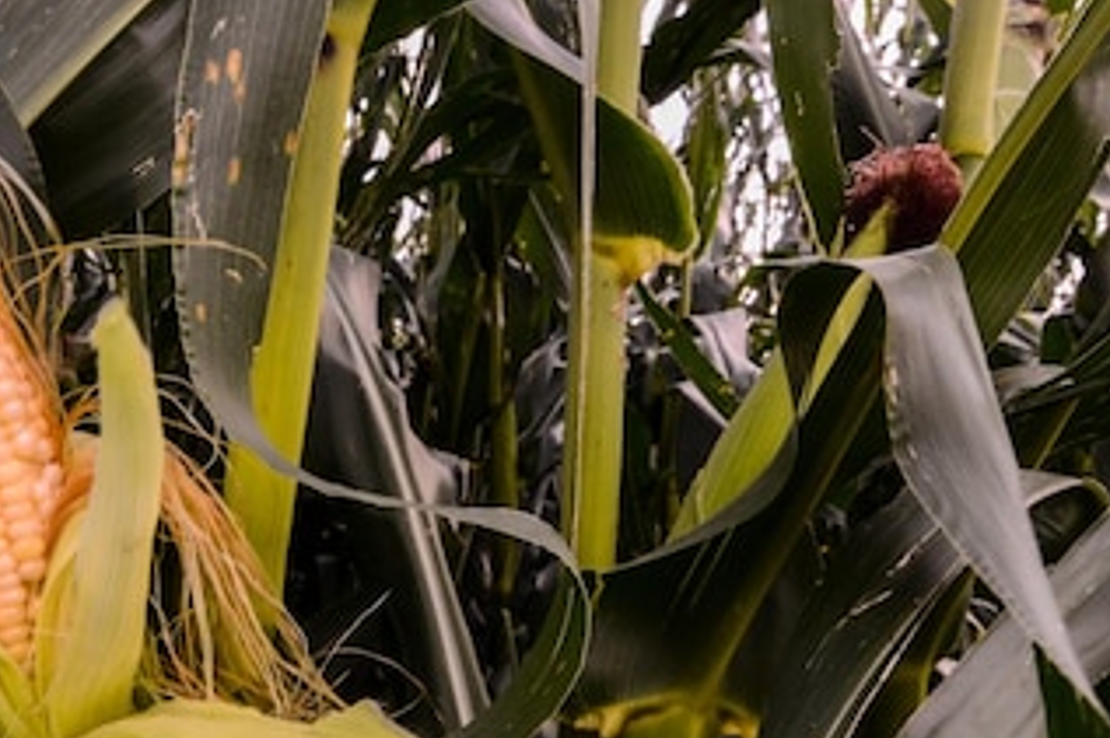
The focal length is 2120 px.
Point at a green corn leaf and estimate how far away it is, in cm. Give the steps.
Location: (106, 547)
Opposite edges: (78, 729), (124, 306)
Apparent size = √((124 − 78)² + (729 − 306)²) = 425 px
Physical size ≈ 9.9 cm
Depth = focal length × physical size / apparent size = 2120 × 9.9 / 425 = 49.4 cm
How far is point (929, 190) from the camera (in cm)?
68.3
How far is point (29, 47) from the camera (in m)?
0.643
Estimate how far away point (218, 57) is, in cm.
54.4
